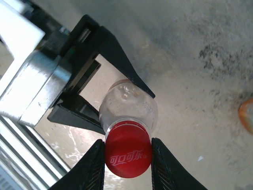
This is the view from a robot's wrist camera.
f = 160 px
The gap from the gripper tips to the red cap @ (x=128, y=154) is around 0.7 cm.
